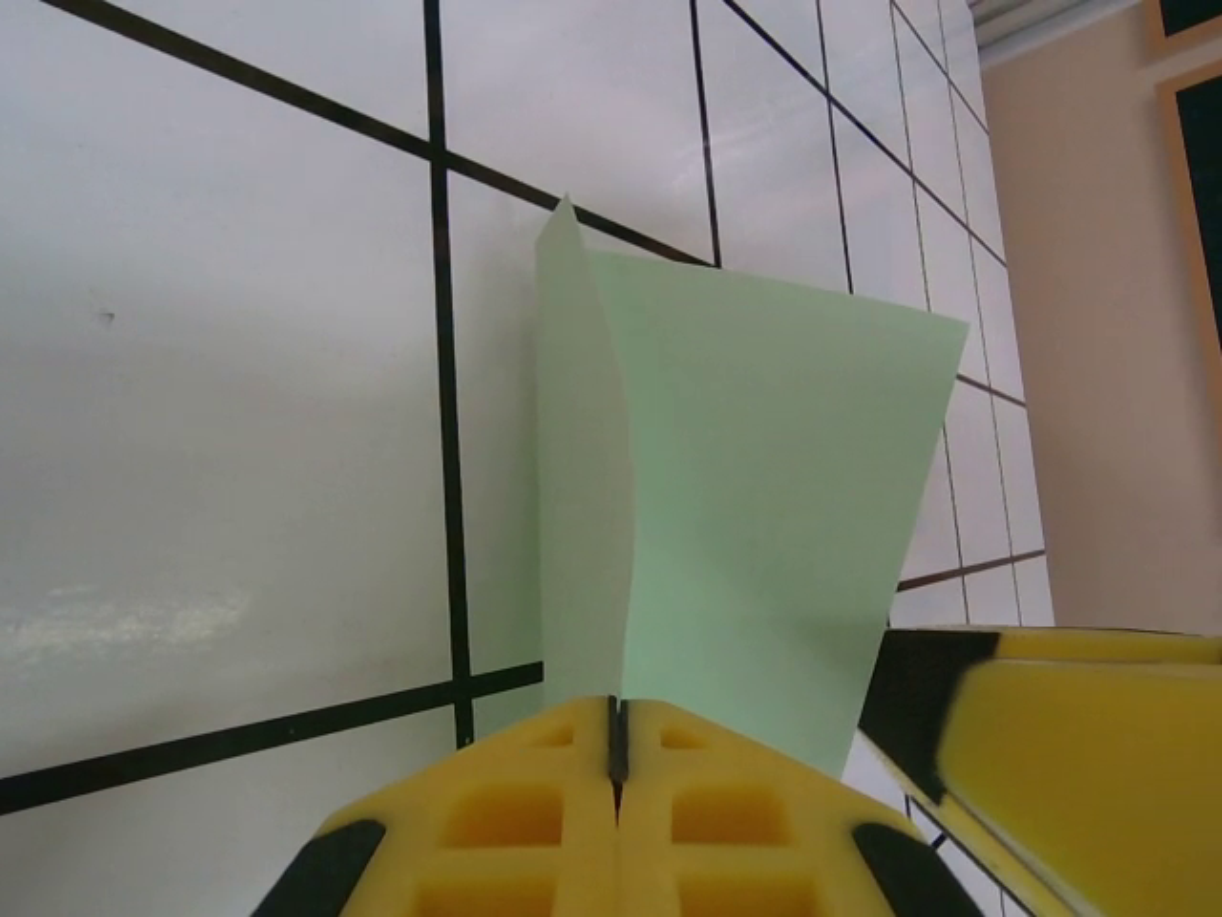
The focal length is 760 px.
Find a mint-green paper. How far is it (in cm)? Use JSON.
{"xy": [739, 425], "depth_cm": 13.0}
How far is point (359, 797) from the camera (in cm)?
11.6
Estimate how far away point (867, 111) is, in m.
0.344
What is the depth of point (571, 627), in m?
0.127
